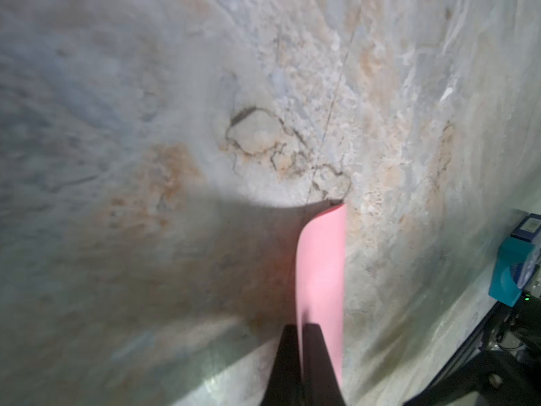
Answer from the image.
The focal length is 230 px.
**Question:** how far should the hand go to the side and up or down to be in front of the pink paper @ <322, 239>
**Answer:** 9 mm right, 33 mm up

**Question:** Along the gripper's pointing direction, how far is the fingertip plane from the pink paper @ <322, 239>?
**Answer:** Approx. 18 mm

